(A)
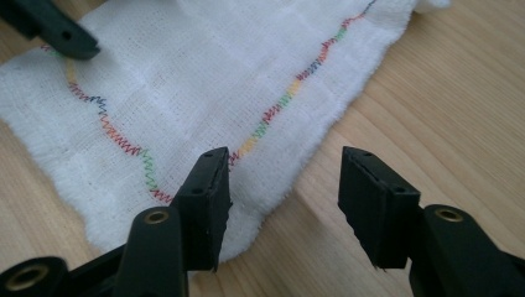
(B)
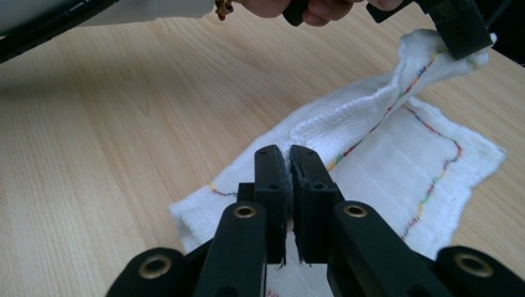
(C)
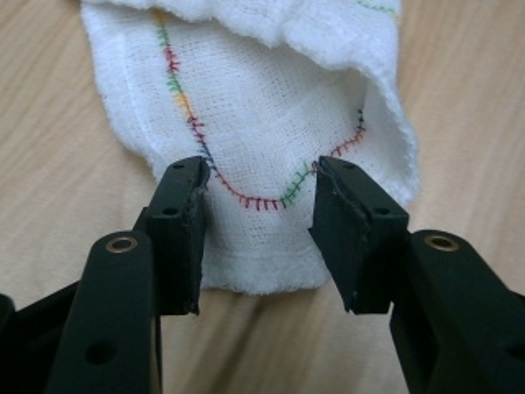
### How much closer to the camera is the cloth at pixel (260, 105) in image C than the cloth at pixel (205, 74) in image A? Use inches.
0.9

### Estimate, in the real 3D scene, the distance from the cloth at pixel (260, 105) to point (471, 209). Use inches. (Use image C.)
3.0

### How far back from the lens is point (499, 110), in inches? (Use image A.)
6.4

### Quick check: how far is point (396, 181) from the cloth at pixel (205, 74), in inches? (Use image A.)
4.0

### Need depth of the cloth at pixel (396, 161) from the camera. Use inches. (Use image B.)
9.2

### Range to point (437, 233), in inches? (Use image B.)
8.0

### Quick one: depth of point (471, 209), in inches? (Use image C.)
4.7

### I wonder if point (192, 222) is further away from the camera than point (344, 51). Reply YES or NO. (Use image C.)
NO

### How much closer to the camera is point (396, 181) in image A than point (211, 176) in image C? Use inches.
1.3

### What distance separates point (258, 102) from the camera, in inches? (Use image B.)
10.1

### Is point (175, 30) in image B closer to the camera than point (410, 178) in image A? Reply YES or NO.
NO

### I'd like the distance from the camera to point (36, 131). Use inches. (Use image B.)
8.0

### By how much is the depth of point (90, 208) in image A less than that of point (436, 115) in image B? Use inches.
6.8

